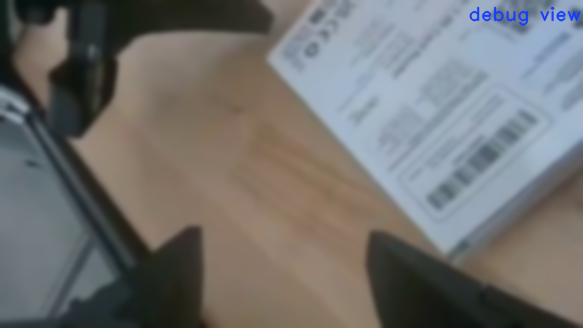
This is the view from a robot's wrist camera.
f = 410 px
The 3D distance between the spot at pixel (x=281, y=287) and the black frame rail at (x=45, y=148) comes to 25.9 cm.
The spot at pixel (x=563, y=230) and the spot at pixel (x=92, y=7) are 19.8 cm apart.
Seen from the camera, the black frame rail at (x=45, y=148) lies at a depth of 32.5 cm.
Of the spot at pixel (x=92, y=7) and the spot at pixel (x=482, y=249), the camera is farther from the spot at pixel (x=92, y=7).
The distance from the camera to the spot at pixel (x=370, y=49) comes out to 15.7 cm.
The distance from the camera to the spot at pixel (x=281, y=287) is 17.0 cm.
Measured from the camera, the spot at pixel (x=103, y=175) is 27.0 cm away.
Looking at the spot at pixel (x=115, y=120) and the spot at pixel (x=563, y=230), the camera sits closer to the spot at pixel (x=563, y=230).
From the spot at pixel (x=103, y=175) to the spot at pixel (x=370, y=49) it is 19.8 cm.
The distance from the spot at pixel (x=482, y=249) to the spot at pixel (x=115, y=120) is 24.0 cm.
